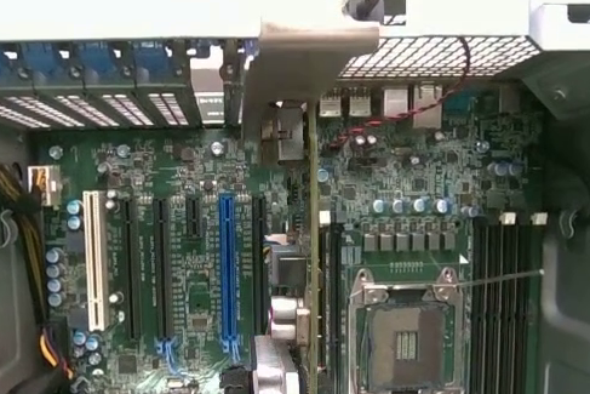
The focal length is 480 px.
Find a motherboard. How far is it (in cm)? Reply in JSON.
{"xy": [177, 238], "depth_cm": 30.3}
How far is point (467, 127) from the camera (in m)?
0.305
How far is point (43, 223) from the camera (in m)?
0.300
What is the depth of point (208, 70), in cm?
19.2
